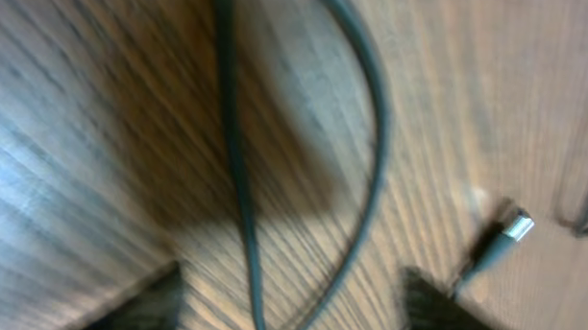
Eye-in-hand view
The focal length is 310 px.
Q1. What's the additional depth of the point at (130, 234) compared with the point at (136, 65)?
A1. 0.020 m

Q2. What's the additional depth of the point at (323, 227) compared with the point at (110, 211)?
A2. 0.034 m

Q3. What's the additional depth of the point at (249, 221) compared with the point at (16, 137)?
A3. 0.035 m

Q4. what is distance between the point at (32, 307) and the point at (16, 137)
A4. 0.055 m

